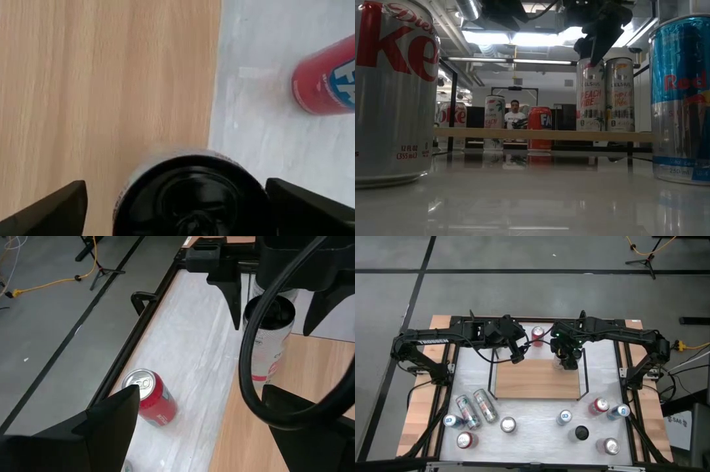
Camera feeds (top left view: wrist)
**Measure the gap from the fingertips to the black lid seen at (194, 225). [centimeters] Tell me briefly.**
The separation between the fingertips and the black lid seen at (194, 225) measures 2.1 centimeters.

